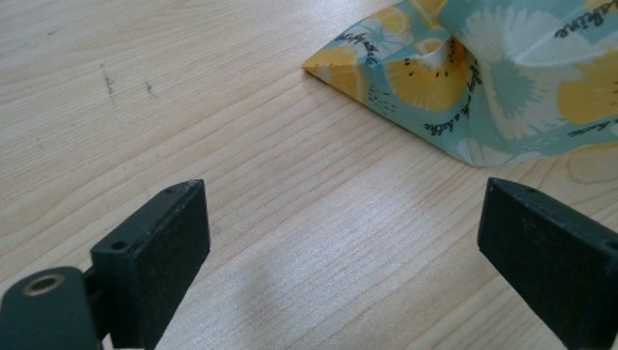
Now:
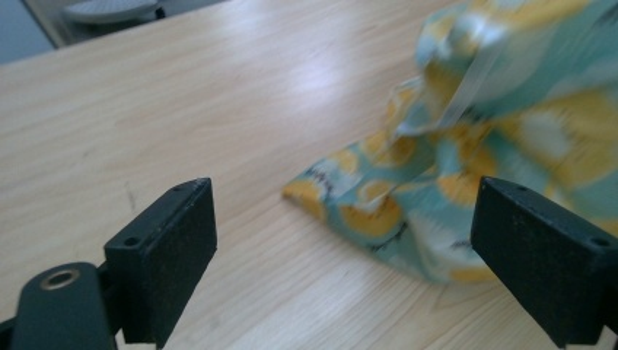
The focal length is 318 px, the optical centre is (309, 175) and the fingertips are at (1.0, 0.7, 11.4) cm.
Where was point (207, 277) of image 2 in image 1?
[205, 173]
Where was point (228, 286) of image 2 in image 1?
[232, 184]
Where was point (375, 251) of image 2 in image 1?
[438, 135]
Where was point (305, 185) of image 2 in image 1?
[335, 53]
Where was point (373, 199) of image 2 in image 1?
[437, 48]
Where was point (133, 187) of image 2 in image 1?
[110, 68]
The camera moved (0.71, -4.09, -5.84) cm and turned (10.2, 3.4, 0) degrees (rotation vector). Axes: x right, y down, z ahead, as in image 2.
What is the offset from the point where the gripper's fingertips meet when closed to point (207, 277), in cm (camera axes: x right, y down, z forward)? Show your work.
Same point in image 1: (205, 173)
Lens distortion: small
Corrected for the turn = (205, 173) rotated by (-10.2, -3.4, 0) degrees = (182, 231)
Parallax in y = 231 − 277 = -46 px
Pixels from centre = 231 − 175 = 56 px
Depth = (focal length × move down − pixels from centre × move ahead) ÷ parallax = (318 × (-4.09) − 56 × (-5.84)) ÷ (-46) = (-1300.62 − (-327.04)) ÷ (-46) = -973.58 ÷ (-46) = 21.2 cm
Right of the camera = (x − centre x) × depth ÷ focal length = (207 − 309) × 21.2 ÷ 318 = -6.8 cm
Down from the camera = (y − centre y) × depth ÷ focal length = (277 − 175) × 21.2 ÷ 318 = 6.8 cm
From the fingertips = (right, down, depth) − fingertips = (-6.8, 6.8, 21.2) − (1.0, 0.7, 11.4) = (-7.8, 6.1, 9.8) cm
Is that point where the fingertips would close? no
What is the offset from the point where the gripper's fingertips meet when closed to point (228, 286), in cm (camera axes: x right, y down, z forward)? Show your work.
Same point in image 1: (232, 184)
Lens distortion: small
Corrected for the turn = (232, 184) rotated by (-10.2, -3.4, 0) degrees = (210, 242)
Parallax in y = 242 − 286 = -44 px
Pixels from centre = 242 − 175 = 67 px
Depth = (focal length × move down − pixels from centre × move ahead) ÷ parallax = (318 × (-4.09) − 67 × (-5.84)) ÷ (-44) = (-1300.62 − (-391.28)) ÷ (-44) = -909.34 ÷ (-44) = 20.7 cm
Right of the camera = (x − centre x) × depth ÷ focal length = (228 − 309) × 20.7 ÷ 318 = -5.3 cm
Down from the camera = (y − centre y) × depth ÷ focal length = (286 − 175) × 20.7 ÷ 318 = 7.2 cm
From the fingertips = (right, down, depth) − fingertips = (-5.3, 7.2, 20.7) − (1.0, 0.7, 11.4) = (-6.3, 6.5, 9.3) cm
Is that point where the fingertips would close? no
